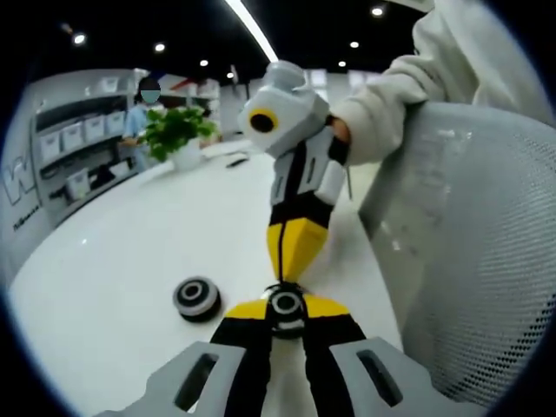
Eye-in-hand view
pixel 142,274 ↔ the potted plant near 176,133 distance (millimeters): 644
